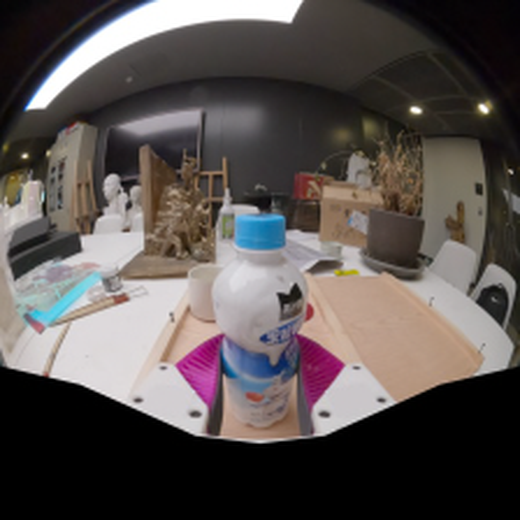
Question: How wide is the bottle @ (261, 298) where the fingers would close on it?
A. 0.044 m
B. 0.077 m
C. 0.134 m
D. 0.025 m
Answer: A

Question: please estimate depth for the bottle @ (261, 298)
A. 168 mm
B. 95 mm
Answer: B

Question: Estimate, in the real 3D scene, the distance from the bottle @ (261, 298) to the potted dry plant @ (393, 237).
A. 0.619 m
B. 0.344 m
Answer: A

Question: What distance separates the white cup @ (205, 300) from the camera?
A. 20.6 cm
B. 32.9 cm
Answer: B

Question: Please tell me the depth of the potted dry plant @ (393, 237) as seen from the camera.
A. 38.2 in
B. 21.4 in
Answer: B

